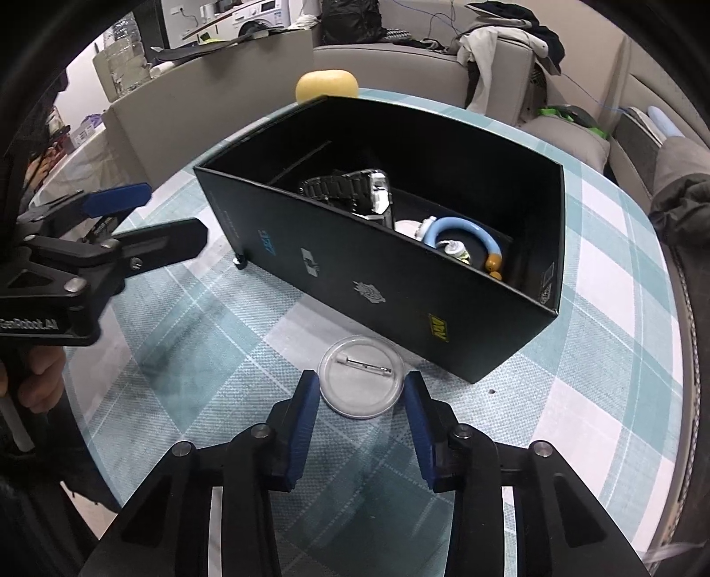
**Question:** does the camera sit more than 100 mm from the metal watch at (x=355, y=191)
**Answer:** yep

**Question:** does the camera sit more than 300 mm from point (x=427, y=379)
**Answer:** nope

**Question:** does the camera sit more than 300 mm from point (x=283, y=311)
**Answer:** nope

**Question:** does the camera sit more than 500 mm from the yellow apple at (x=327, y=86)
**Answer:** nope

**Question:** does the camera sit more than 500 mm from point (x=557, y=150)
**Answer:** nope

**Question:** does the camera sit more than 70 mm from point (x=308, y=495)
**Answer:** yep

